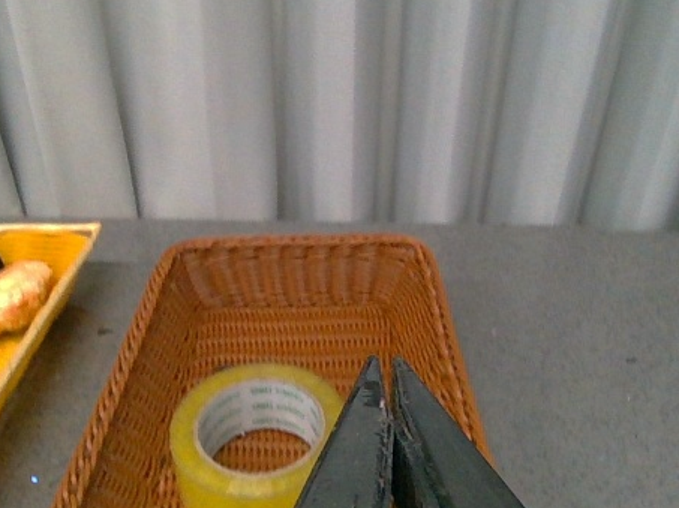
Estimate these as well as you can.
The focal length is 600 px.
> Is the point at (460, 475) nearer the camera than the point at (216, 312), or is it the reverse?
The point at (460, 475)
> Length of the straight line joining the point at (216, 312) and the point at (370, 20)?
0.340 metres
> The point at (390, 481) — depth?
0.083 metres
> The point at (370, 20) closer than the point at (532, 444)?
No
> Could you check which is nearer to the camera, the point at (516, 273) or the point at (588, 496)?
The point at (588, 496)
